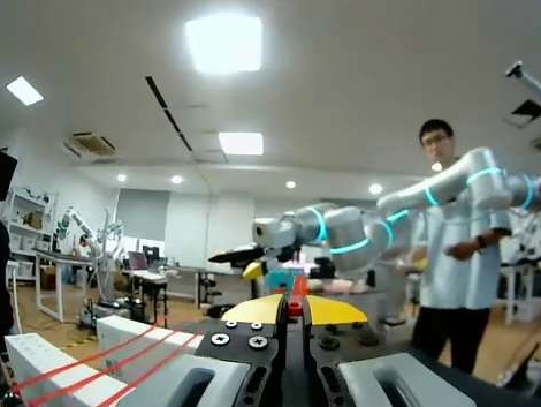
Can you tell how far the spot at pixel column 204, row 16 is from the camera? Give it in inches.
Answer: 55.4 inches, roughly.
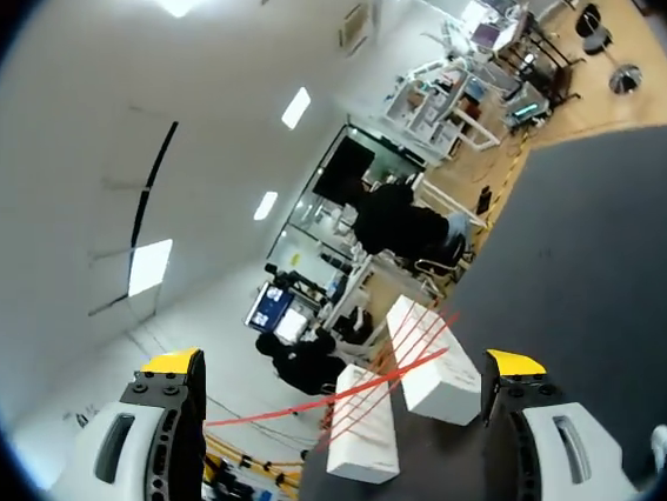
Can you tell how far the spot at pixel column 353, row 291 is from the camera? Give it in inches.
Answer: 80.7 inches, roughly.
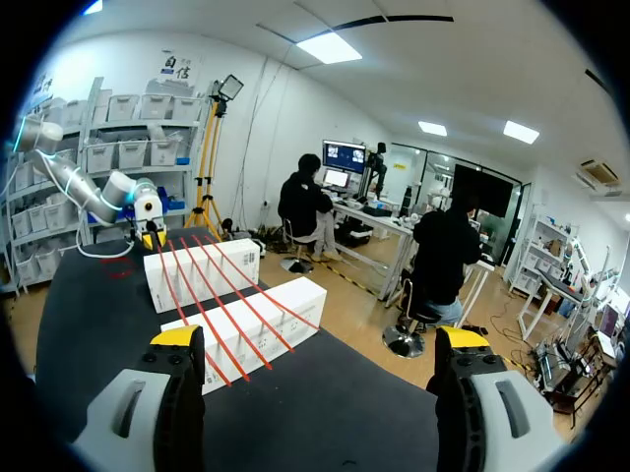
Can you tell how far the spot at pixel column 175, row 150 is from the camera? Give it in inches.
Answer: 53.1 inches, roughly.
